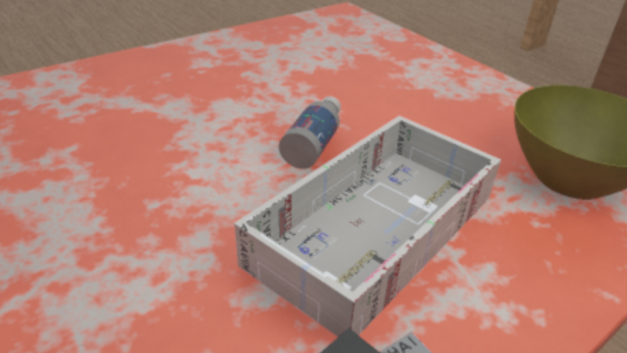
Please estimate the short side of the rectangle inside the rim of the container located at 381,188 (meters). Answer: 0.130 m
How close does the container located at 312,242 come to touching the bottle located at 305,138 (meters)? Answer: 0.047 m
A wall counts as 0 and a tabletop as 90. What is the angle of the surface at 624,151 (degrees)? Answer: 34°
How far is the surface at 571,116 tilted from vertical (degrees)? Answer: 30°
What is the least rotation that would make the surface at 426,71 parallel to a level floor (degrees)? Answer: 0°
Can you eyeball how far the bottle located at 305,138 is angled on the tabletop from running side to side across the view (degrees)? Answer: 69°
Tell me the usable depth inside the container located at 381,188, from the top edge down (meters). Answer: 0.052 m
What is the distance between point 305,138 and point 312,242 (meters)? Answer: 0.149 m
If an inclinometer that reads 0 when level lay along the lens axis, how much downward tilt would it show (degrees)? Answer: 37°
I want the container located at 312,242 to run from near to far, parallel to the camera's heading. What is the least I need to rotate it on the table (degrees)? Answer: 40°
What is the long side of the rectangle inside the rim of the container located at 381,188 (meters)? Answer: 0.272 m
